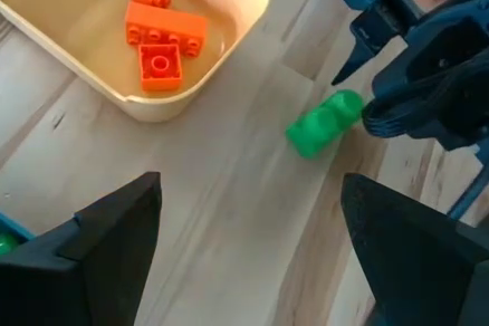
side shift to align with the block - right: 7.0 centimetres
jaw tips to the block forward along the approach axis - 18.6 centimetres
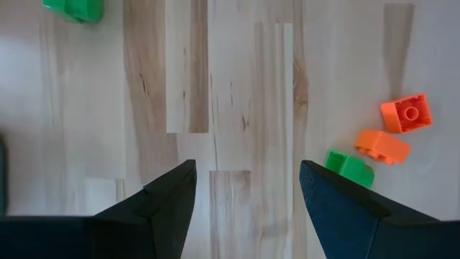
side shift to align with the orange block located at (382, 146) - right: 12.8 centimetres
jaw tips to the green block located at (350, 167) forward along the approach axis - 9.4 centimetres
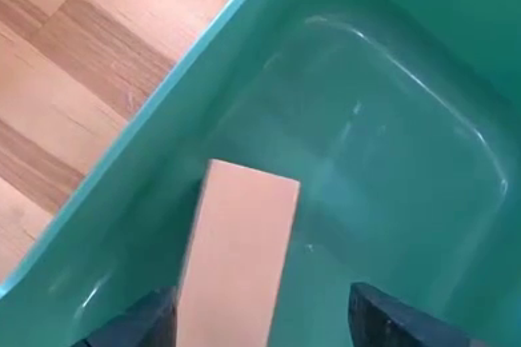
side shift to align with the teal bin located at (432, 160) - right: 7.3 centimetres
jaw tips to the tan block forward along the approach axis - 2.3 centimetres
